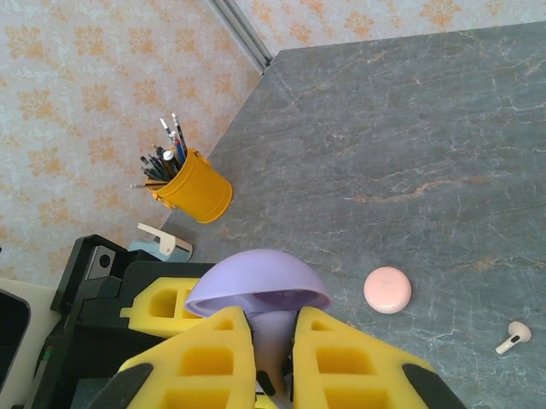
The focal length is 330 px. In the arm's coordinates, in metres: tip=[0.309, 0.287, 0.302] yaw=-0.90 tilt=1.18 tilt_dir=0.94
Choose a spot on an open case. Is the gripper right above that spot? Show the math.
Open case: pixel (257, 276)
Where the gripper would land: (277, 327)
Error right in the picture ≈ 0.000 m
Error up in the picture ≈ 0.011 m
Picture right, in the arm's axes = (cos(yaw), sin(yaw)) = (cos(-0.90), sin(-0.90)) = (0.622, -0.783)
Picture up, in the arm's axes = (-sin(yaw), cos(yaw)) = (0.783, 0.622)
Move = error right × picture right + error up × picture up = 0.000 × (0.622, -0.783) + 0.011 × (0.783, 0.622) = (0.009, 0.007) m
Goal = tip + move = (0.309, 0.287) + (0.009, 0.007) = (0.318, 0.294) m
Length of the move = √(0.009² + 0.007²) = 0.011 m
Lined up (within 0.02 m)? 0.011 < 0.02, so yes
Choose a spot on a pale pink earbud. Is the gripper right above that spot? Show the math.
Pale pink earbud: pixel (512, 338)
Where the gripper would land: (277, 327)
Error right in the picture ≈ 0.062 m
Error up in the picture ≈ 0.048 m (measured in the arm's xy plane; from this camera angle, the point appears below the landing spot)
Picture right, in the arm's axes = (cos(yaw), sin(yaw)) = (cos(-0.90), sin(-0.90)) = (0.622, -0.783)
Picture up, in the arm's axes = (-sin(yaw), cos(yaw)) = (0.783, 0.622)
Move = error right × picture right + error up × picture up = 0.062 × (0.622, -0.783) + 0.048 × (0.783, 0.622) = (0.076, -0.019) m
Goal = tip + move = (0.309, 0.287) + (0.076, -0.019) = (0.385, 0.268) m
Length of the move = √(0.076² + (-0.019)²) = 0.078 m
Lined up (within 0.02 m)? 0.078 ≥ 0.02, so no
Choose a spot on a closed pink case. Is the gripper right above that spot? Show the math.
Closed pink case: pixel (388, 290)
Where the gripper would land: (277, 327)
Error right in the picture ≈ -0.029 m (measured in the arm's xy plane; from this camera angle, the point appears right of the landing spot)
Error up in the picture ≈ 0.107 m
Picture right, in the arm's axes = (cos(yaw), sin(yaw)) = (cos(-0.90), sin(-0.90)) = (0.622, -0.783)
Picture up, in the arm's axes = (-sin(yaw), cos(yaw)) = (0.783, 0.622)
Move = error right × picture right + error up × picture up = -0.029 × (0.622, -0.783) + 0.107 × (0.783, 0.622) = (0.066, 0.089) m
Goal = tip + move = (0.309, 0.287) + (0.066, 0.089) = (0.375, 0.376) m
Length of the move = √(0.066² + 0.089²) = 0.111 m
Lined up (within 0.02 m)? 0.111 ≥ 0.02, so no
